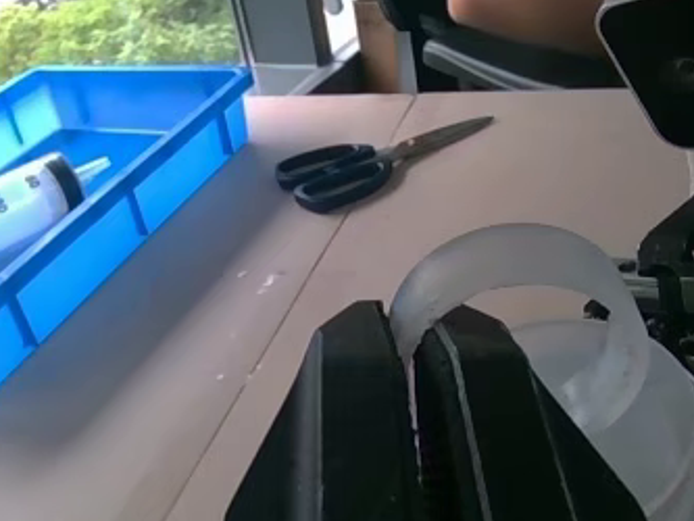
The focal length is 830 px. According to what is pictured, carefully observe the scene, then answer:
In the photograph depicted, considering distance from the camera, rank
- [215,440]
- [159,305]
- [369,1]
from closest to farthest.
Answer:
[215,440] → [159,305] → [369,1]

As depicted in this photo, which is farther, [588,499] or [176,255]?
[176,255]

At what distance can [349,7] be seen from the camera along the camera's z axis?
3.952ft

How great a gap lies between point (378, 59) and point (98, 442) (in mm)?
884

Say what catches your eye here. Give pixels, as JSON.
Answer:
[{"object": "plunger ring", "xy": [511, 278]}]

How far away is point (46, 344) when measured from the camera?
45.4 cm

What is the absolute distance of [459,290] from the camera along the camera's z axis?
0.326ft

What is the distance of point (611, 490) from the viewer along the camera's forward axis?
0.07m

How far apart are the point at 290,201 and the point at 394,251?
9.8 cm

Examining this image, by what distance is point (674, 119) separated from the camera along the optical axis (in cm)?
15.1

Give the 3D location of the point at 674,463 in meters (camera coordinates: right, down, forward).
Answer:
(0.041, 0.025, 0.104)

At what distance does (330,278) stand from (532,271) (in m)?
0.37

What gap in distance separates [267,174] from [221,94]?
0.06 m

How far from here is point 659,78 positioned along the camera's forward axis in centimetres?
14.4

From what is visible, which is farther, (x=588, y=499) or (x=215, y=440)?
(x=215, y=440)

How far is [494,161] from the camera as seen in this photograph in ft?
1.80

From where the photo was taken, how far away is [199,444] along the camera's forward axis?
373 millimetres

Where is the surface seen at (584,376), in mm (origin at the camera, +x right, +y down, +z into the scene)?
(31, 15, 108)
